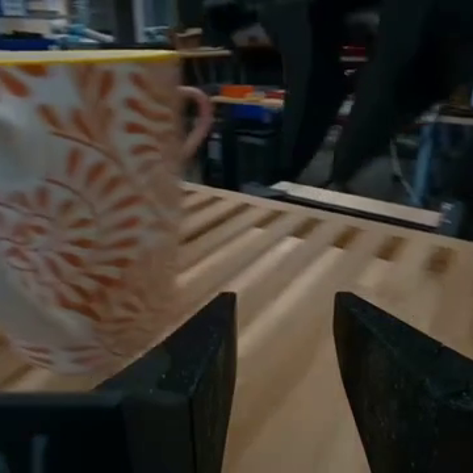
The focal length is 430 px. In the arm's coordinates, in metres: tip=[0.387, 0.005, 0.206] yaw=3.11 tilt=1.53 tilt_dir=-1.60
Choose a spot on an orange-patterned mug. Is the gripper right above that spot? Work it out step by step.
Orange-patterned mug: at (32, 168)
Going straight down, the gripper lands at: (277, 440)
Offset right in the picture ≈ -0.068 m
Offset up in the picture ≈ 0.013 m
Picture right, in the arm's axes = (cos(yaw), sin(yaw)) = (cos(3.11), sin(3.11)) = (-1.000, 0.032)
Picture up, in the arm's axes = (-sin(yaw), cos(yaw)) = (-0.032, -1.000)
Move = offset right · picture right + offset up · picture up = -0.068 · (-1.000, 0.032) + 0.013 · (-0.032, -1.000) = (0.068, -0.015) m
New position = tip + move = (0.387, 0.005) + (0.068, -0.015) = (0.455, -0.010) m
Distance to move = √(0.068² + (-0.015)²) = 0.070 m
Lined up (within 0.02 m)? 0.070 ≥ 0.02, so no
